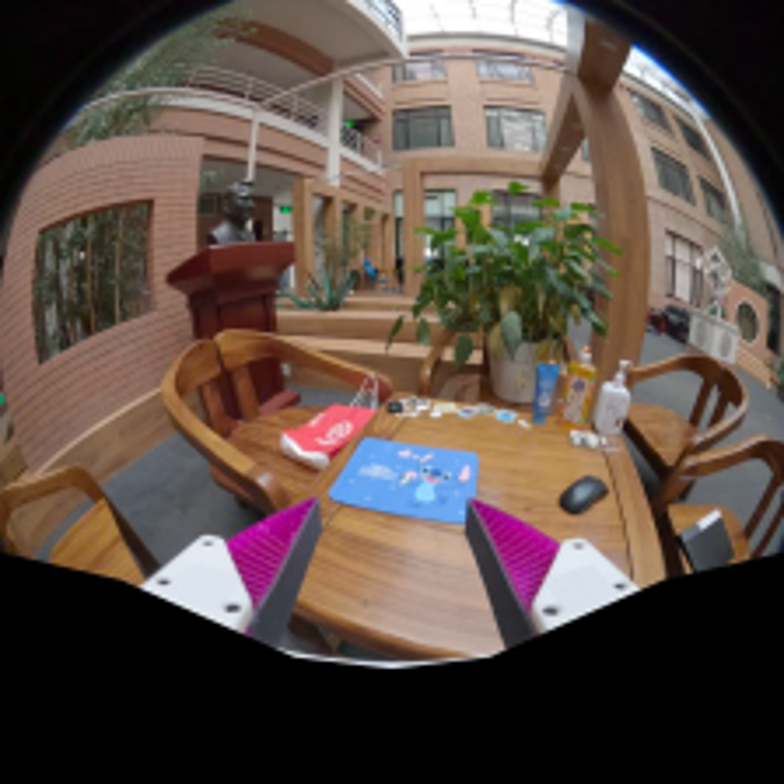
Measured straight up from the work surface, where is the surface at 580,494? roughly 30mm
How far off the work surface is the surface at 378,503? roughly 0mm
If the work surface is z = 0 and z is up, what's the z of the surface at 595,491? roughly 31mm
